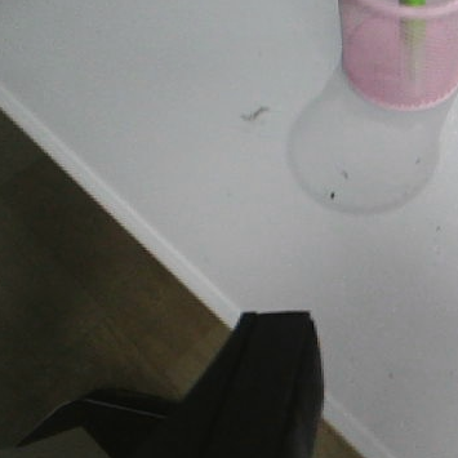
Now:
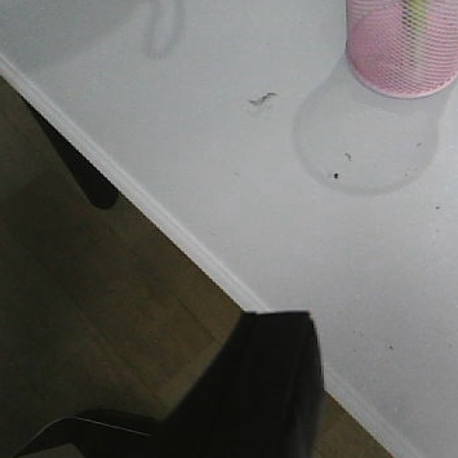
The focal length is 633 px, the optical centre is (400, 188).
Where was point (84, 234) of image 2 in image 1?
[89, 214]
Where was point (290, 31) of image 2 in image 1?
[285, 39]
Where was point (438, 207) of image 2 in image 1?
[437, 228]
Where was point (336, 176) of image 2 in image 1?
[332, 195]
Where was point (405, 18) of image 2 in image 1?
[403, 35]
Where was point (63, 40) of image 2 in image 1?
[51, 51]
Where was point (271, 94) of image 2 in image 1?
[264, 109]
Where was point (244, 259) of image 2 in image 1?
[238, 286]
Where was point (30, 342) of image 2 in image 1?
[38, 323]
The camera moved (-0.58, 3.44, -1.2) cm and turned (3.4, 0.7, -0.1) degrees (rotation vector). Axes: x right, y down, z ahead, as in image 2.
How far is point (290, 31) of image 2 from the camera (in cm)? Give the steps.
In image 1: (285, 39)
Lens distortion: small
Corrected for the turn = (285, 39) rotated by (-3.4, -0.7, 0.1) degrees = (279, 78)
Shift in y = 78 − 31 = 47 px
Pixels from centre = 78 − 188 = -110 px
Depth = (focal length × move down − pixels from centre × move ahead) / shift = (633 × 3.44 − (-110) × (-1.2)) / 47 = (2177.52 − 132) / 47 = 2045.52 / 47 = 43.5 cm
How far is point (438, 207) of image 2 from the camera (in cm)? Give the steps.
In image 1: (437, 228)
Lens distortion: small
Corrected for the turn = (437, 228) rotated by (-3.4, -0.7, 0.1) degrees = (429, 266)
Shift in y = 266 − 207 = 59 px
Pixels from centre = 266 − 188 = 78 px
Depth = (focal length × move down − pixels from centre × move ahead) / shift = (633 × 3.44 − 78 × (-1.2)) / 59 = (2177.52 − (-93.6)) / 59 = 2271.12 / 59 = 38.5 cm
